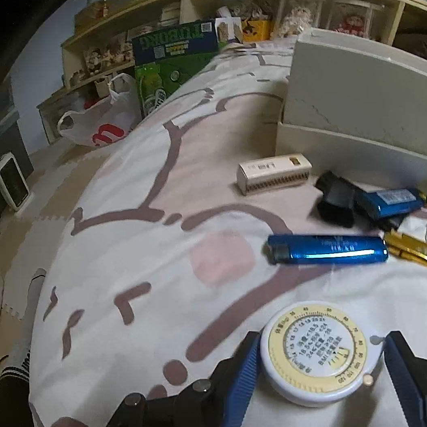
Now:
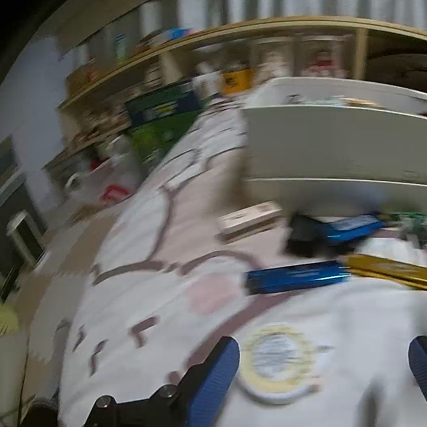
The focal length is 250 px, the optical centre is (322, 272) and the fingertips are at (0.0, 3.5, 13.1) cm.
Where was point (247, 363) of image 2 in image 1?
[276, 350]
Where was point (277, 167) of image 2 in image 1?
[315, 116]
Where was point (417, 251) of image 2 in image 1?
out of view
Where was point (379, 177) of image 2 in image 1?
[425, 153]
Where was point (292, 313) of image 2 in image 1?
[327, 293]
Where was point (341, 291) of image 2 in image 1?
[382, 274]
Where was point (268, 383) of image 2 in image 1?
[305, 377]
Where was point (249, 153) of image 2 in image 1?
[281, 96]
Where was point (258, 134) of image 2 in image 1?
[302, 73]
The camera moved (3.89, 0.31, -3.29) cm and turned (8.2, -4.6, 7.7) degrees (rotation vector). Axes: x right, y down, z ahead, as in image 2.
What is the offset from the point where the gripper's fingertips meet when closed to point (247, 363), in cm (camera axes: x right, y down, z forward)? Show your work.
In image 1: (276, 350)
Lens distortion: too large to triangulate
Estimated depth ≈ 13.9 cm
Right of the camera ≈ -4.5 cm
Down from the camera ≈ 5.5 cm
From the fingertips = (right, down, depth) − fingertips = (-4.5, 5.5, 13.9) − (0.0, 3.5, 13.1) = (-4.5, 2.0, 0.8) cm
If I closed now, would that point be between the fingertips? no
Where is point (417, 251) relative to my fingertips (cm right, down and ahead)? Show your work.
In image 1: out of view, so can't triangulate
Estimated depth ≈ 22.4 cm
Right of the camera ≈ 9.0 cm
Down from the camera ≈ -2.1 cm
From the fingertips = (right, down, depth) − fingertips = (9.0, -2.1, 22.4) − (0.0, 3.5, 13.1) = (9.0, -5.6, 9.3) cm
If I closed now, would that point be between the fingertips? no
